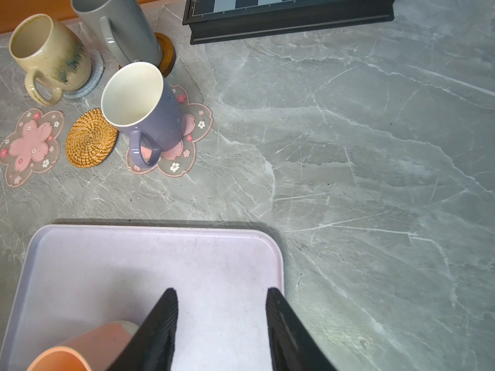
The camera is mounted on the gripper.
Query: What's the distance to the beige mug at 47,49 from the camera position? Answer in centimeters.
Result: 32.1
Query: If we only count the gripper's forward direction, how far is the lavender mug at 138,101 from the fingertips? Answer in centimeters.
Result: 26.1
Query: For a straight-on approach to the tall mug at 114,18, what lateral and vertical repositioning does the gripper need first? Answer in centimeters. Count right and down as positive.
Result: (-14.7, -14.5)
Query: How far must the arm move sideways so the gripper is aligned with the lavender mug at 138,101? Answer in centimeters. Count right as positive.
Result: -12.6
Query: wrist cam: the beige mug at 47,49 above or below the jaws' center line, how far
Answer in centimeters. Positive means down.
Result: -11.4
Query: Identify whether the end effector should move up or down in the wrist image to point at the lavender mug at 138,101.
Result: up
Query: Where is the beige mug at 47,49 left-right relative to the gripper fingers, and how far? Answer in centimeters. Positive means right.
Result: -27.3
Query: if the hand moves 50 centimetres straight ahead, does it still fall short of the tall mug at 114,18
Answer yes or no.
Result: no
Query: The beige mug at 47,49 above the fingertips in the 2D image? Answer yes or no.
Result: yes
